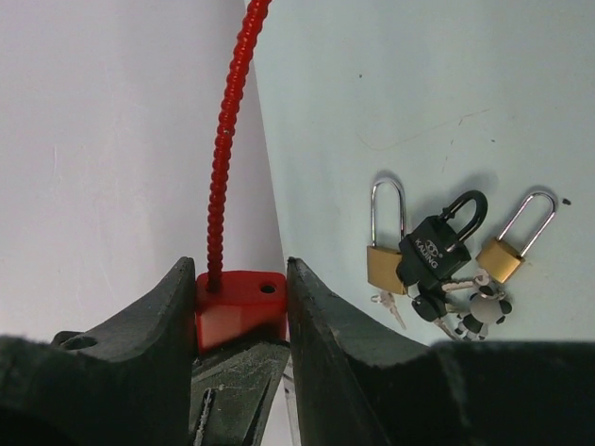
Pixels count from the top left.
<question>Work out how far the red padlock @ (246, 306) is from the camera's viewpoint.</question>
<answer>5.4 inches</answer>
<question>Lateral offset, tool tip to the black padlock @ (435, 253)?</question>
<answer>6.9 inches to the right</answer>
